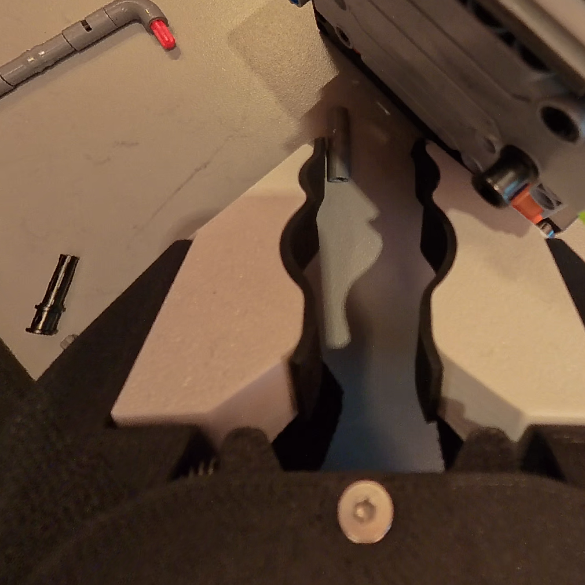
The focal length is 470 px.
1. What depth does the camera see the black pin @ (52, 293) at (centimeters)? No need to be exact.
16 centimeters
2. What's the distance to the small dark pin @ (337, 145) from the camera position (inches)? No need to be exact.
6 inches
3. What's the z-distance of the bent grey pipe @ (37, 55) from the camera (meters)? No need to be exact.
0.16 meters
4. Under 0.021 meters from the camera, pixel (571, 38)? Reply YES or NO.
NO
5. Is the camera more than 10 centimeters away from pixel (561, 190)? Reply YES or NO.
NO
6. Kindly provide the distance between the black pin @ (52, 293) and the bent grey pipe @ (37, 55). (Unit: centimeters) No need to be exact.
8 centimeters
